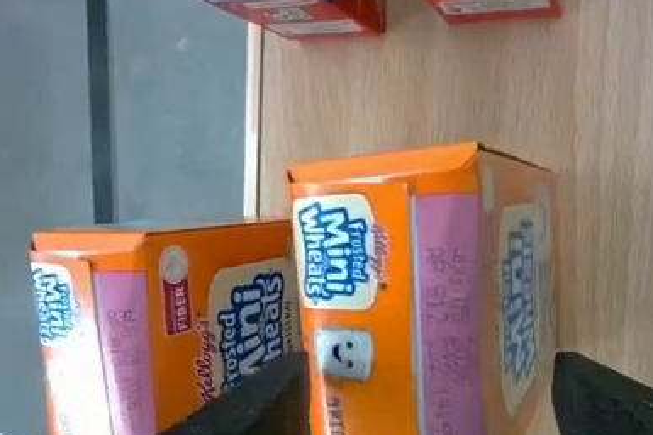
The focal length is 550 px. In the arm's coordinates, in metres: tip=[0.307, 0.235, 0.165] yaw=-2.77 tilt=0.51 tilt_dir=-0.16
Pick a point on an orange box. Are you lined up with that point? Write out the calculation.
Orange box: at (421, 223)
Spot straight below the gripper: (434, 374)
Offset right in the image ≈ 0.001 m
Offset up in the image ≈ 0.030 m
Image right, in the arm's axes = (cos(yaw), sin(yaw)) = (cos(-2.77), sin(-2.77)) = (-0.932, -0.363)
Image up, in the arm's axes = (-sin(yaw), cos(yaw)) = (0.363, -0.932)
Move = offset right * image right + offset up * image up = 0.001 * (-0.932, -0.363) + 0.030 * (0.363, -0.932) = (0.010, -0.028) m
Target = tip + move = (0.307, 0.235) + (0.010, -0.028) = (0.317, 0.207) m
Length of the move = sqrt(0.010^2 + (-0.028)^2) = 0.030 m
Lined up (within 0.02 m)? 0.030 >= 0.02, so no
